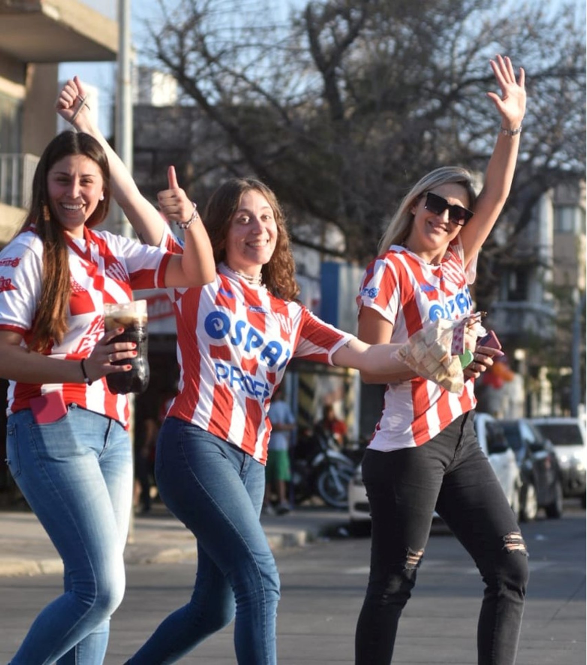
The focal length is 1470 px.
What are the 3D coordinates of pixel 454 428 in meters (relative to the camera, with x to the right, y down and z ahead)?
(0.56, 0.33, 5.16)

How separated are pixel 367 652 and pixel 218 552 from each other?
728mm

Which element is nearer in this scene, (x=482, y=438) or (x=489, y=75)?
(x=482, y=438)

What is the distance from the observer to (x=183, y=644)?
494 cm

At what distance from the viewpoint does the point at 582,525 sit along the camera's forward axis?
21484mm

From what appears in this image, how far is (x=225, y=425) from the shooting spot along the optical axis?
482cm

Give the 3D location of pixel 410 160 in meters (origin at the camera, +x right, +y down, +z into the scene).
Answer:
(2.04, -3.00, 25.69)

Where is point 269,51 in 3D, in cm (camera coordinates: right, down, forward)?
(-42, -497, 2603)

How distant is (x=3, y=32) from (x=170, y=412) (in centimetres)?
1566

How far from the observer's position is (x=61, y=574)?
41.9 feet

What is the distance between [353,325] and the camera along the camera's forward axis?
1036 inches

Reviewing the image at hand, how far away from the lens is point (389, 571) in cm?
505

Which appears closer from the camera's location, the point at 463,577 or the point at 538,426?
the point at 463,577

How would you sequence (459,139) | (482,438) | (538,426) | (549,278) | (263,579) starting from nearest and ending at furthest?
(263,579) → (482,438) → (459,139) → (538,426) → (549,278)

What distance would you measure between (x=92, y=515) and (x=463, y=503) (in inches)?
54.7

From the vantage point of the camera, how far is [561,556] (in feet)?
48.8

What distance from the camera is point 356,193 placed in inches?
1026

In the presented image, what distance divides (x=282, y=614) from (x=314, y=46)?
59.0ft

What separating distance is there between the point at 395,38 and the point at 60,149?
21.9 m

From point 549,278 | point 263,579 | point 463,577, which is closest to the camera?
point 263,579

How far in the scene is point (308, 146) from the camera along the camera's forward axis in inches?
1032

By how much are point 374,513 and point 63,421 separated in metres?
1.23

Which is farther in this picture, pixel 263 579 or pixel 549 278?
pixel 549 278
